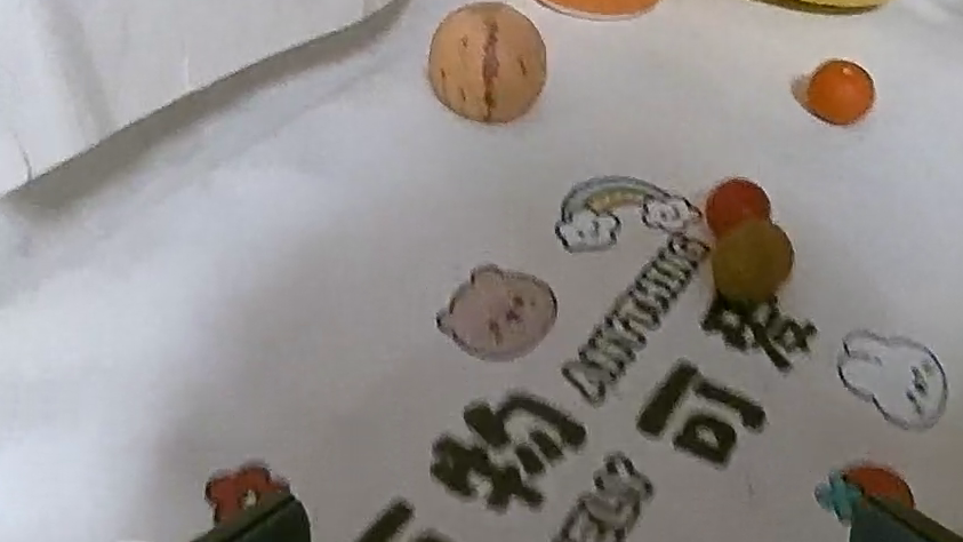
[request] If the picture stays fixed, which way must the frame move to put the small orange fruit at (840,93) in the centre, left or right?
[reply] right
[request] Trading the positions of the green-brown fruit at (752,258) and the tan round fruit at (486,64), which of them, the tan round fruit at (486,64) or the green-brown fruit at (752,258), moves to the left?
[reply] the green-brown fruit
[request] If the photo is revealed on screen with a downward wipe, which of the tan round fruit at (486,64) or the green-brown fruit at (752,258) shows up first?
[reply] the tan round fruit
